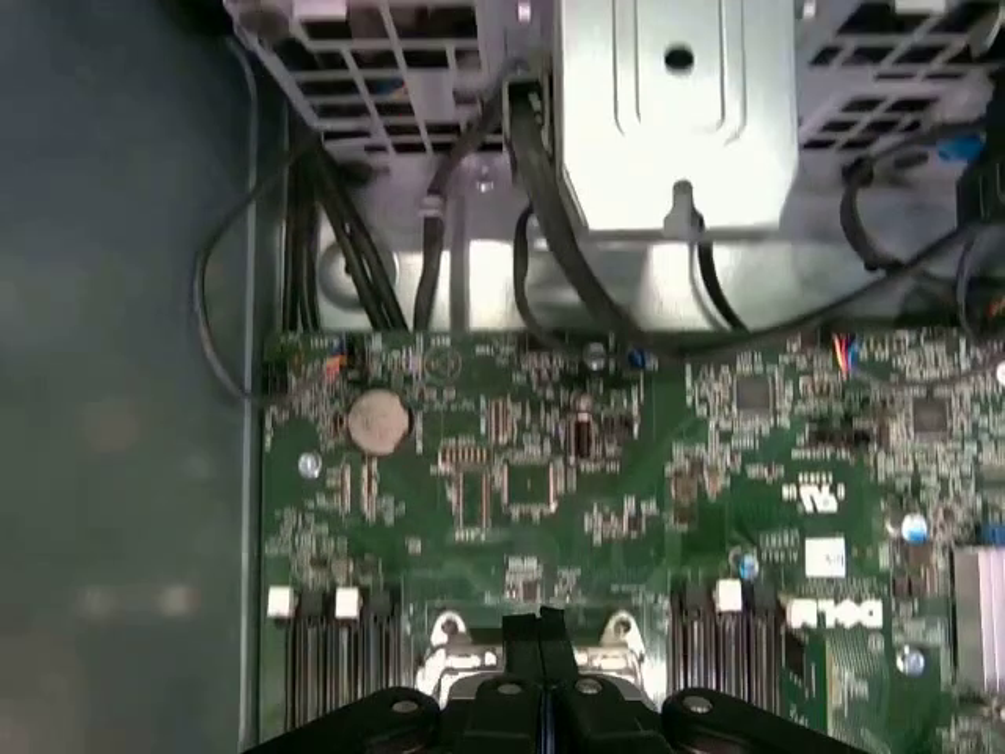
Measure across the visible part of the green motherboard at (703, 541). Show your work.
Physical size ≈ 23.5 cm
Endpoints: (261, 541), (982, 541)
Size in pixels = 982 - 261 = 721 px
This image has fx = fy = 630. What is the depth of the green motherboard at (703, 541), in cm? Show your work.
Depth = focal length · physical size / size in pixels = 630 · 23.5 / 721 = 20.5 cm
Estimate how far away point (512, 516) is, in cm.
20.4
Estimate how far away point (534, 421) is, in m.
0.21
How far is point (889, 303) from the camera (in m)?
0.22
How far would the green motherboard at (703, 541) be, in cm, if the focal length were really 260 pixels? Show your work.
Depth = focal length · physical size / size in pixels = 260 · 23.5 / 721 = 8.5 cm
